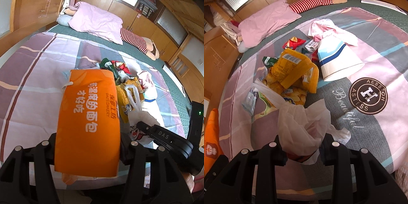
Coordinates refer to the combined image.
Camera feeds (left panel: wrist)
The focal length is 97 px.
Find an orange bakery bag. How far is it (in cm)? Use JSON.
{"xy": [89, 119], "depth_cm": 8.5}
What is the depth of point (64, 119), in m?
0.087
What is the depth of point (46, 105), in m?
0.223
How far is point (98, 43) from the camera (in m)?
0.578
